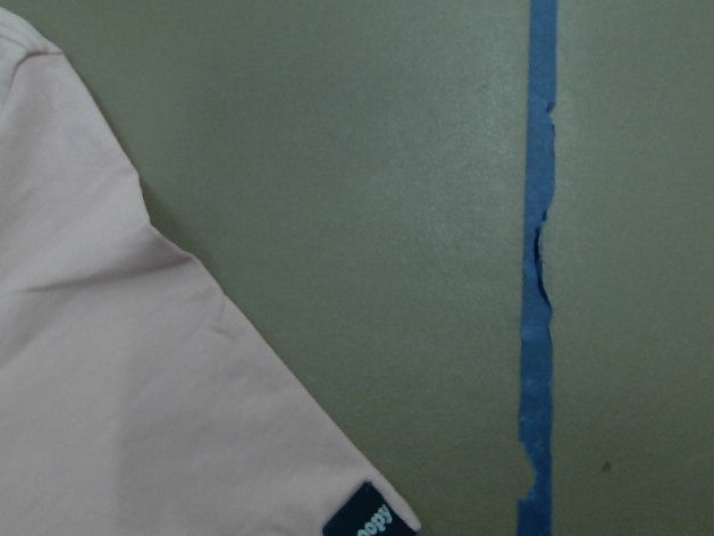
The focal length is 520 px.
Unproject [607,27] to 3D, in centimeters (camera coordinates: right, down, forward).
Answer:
(9.4, -9.0, 19.6)

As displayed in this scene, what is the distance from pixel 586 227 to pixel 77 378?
17.7 centimetres

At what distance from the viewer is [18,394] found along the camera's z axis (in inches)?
6.85

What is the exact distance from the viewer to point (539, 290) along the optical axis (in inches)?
6.81

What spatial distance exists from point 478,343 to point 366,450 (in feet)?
0.16

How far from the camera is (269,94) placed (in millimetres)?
197

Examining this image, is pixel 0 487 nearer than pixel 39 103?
Yes

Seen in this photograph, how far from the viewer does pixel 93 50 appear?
20.7 cm

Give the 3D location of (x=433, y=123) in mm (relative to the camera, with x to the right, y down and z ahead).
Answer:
(28, -53, 190)

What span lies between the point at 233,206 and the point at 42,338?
79 mm

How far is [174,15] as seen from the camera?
0.21 m

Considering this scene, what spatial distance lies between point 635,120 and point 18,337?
0.747 feet

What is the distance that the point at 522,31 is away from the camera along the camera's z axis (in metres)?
0.20

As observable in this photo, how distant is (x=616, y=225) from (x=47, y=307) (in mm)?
197

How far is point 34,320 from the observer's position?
18.1 cm

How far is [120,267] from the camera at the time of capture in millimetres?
184

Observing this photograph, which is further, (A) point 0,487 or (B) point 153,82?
(B) point 153,82

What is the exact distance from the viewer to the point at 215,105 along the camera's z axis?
0.649ft

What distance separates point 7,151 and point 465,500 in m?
0.20

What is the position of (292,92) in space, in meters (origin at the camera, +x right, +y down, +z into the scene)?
(-0.024, -0.066, 0.197)
